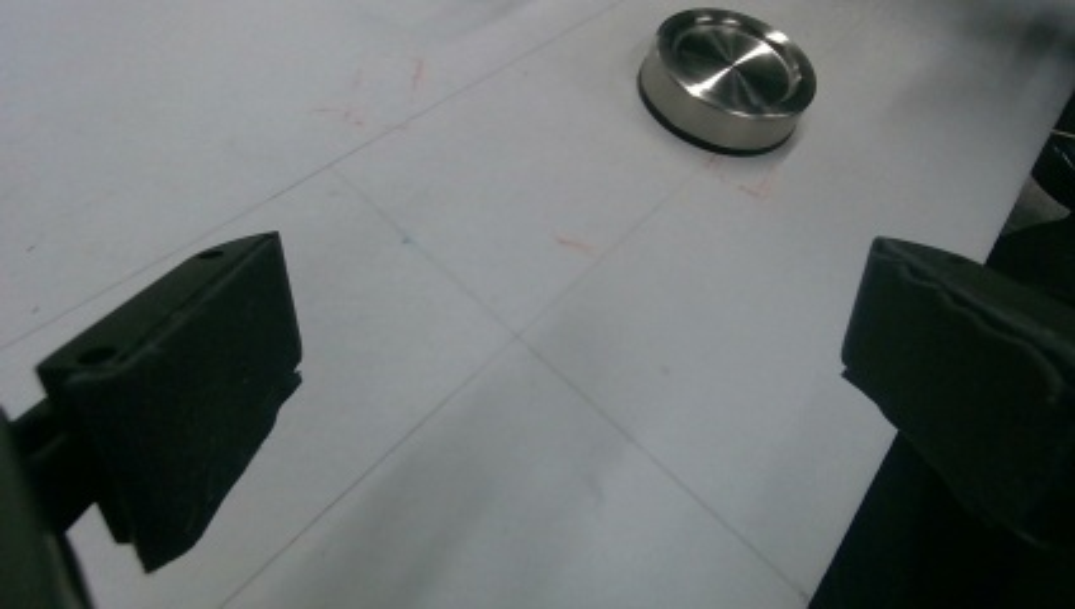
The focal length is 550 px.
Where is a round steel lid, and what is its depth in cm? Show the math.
Location: (726, 74)
Edge pixels: (656, 46), (796, 117)
Size in the image = sqrt((796 - 656)^2 + (117 - 46)^2) = 157 px
Real size: about 6.4 cm
Distance = focal length * real size / size in the image = 550 * 6.4 / 157 = 22.4 cm
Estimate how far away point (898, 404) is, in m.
0.077
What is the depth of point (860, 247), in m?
0.216
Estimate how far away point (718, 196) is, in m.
0.217
